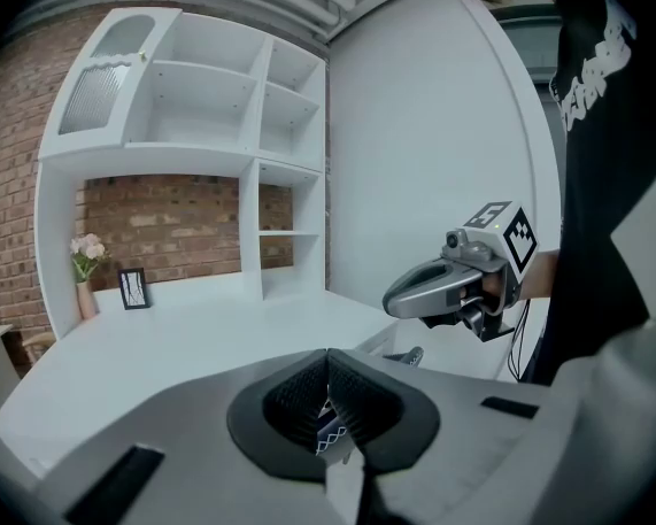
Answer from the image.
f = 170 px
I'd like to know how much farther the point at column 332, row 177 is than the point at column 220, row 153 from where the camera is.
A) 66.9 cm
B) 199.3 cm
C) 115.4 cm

A)

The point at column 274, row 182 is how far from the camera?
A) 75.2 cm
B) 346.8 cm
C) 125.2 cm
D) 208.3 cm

A)

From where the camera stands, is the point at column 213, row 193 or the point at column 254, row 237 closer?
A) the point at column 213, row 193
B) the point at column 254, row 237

B)

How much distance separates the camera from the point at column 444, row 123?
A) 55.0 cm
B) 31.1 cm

A)

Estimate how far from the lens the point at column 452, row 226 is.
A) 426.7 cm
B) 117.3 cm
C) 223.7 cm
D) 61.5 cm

D)

